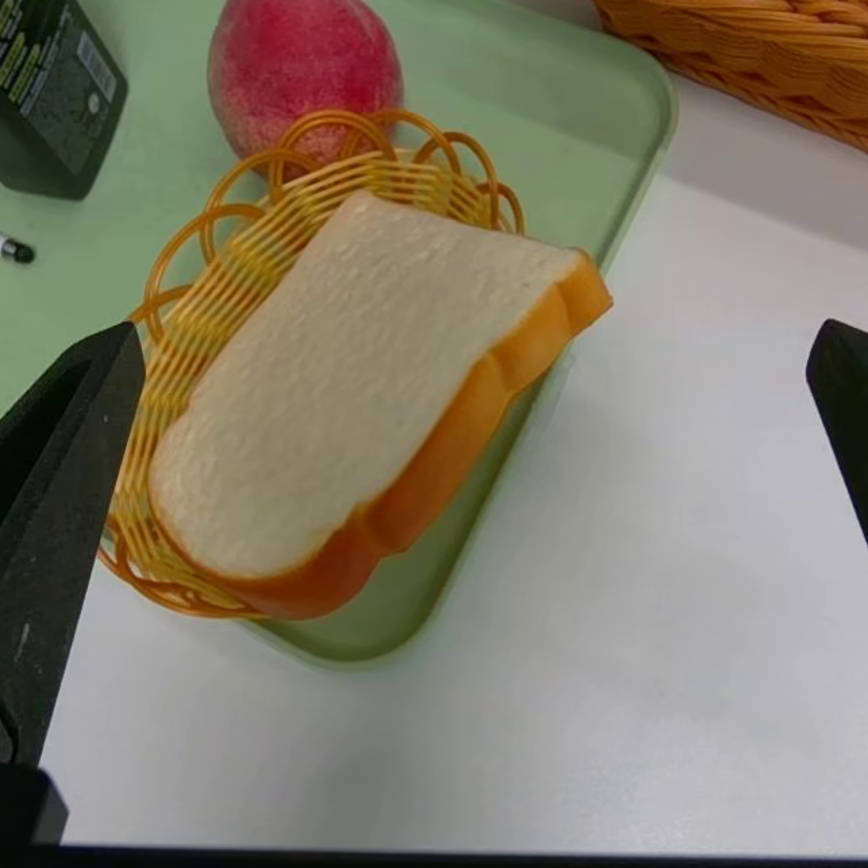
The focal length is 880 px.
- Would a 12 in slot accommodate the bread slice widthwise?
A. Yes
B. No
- A.
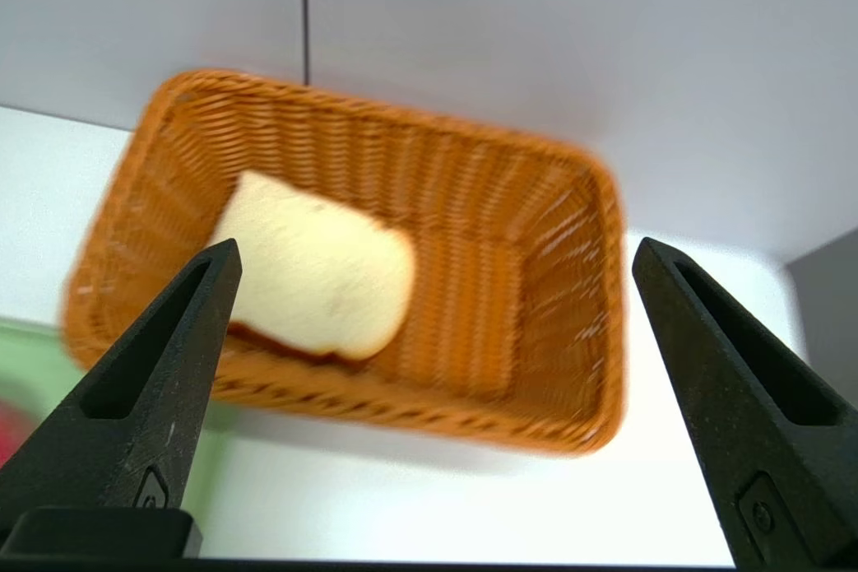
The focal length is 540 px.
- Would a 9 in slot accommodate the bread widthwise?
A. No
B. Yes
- B.
